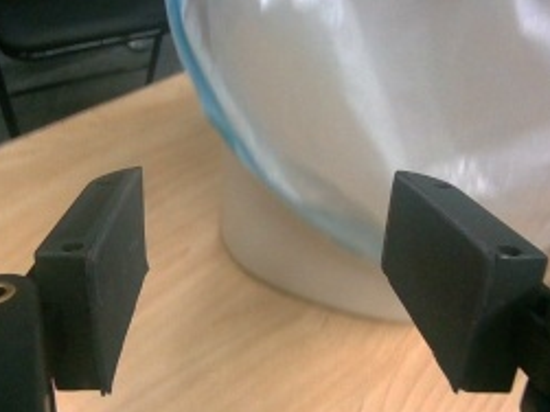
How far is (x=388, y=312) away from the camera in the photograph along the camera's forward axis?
31.3 cm

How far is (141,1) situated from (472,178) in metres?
0.959

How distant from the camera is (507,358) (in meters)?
0.079

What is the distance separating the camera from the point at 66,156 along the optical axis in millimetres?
389

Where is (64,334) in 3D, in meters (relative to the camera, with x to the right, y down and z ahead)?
(-0.032, 0.020, 0.070)

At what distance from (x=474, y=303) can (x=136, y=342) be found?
9.91 inches

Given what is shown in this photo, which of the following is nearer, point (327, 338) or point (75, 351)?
point (75, 351)

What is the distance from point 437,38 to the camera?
0.167 m

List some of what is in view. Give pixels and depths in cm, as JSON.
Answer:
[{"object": "liner", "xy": [459, 71], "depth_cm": 17.2}]

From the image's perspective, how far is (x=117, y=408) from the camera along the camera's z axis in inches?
10.30

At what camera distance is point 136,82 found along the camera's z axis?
147.9cm

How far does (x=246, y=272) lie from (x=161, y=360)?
85mm

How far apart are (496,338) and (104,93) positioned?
1.504 metres

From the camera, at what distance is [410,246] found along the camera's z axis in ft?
0.312

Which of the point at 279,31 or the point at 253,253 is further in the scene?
the point at 253,253

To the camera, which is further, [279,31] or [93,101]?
[93,101]

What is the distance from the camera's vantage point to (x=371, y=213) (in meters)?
0.220

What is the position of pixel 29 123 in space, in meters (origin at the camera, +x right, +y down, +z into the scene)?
(-0.705, -0.236, 1.289)
